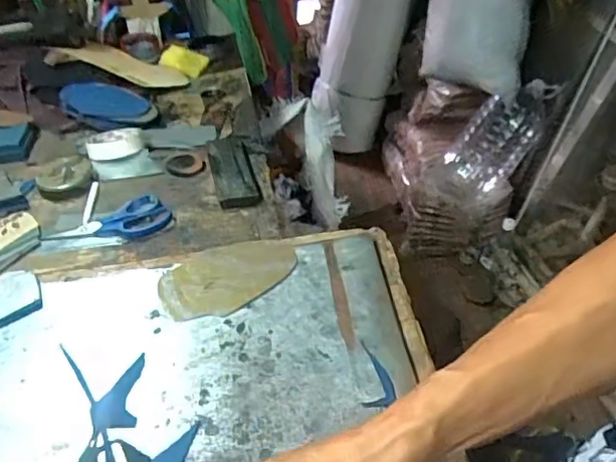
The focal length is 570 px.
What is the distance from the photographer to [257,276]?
59.1cm

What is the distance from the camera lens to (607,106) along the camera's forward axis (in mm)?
1684

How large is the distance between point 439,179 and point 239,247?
131.6 centimetres

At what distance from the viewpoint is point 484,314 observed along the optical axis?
1.72 metres

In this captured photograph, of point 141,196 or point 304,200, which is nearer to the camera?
point 141,196

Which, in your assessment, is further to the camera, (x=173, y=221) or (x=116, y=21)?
(x=116, y=21)

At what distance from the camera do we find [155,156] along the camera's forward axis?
843mm

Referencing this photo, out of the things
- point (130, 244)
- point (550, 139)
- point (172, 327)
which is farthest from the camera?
point (550, 139)

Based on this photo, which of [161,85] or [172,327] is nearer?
[172,327]

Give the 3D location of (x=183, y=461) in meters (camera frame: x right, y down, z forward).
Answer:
(-0.100, 0.185, 0.454)

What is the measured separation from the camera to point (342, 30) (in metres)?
2.12

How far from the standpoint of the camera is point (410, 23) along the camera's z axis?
7.336 ft

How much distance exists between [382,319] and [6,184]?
0.53 m

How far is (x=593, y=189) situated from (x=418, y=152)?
1.846 feet

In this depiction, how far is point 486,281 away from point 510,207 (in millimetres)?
245

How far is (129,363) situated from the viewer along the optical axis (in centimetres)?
52.6

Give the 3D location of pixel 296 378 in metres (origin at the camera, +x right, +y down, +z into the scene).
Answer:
(-0.010, 0.130, 0.506)

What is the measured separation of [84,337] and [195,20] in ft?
4.77

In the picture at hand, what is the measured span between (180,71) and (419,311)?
1.03 meters

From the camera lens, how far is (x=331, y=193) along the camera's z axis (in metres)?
1.18

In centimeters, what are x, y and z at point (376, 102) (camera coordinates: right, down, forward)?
(26.0, -49.1, 221.4)

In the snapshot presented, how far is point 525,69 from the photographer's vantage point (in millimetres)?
1948

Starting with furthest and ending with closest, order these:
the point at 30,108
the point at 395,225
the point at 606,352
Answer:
the point at 395,225
the point at 30,108
the point at 606,352
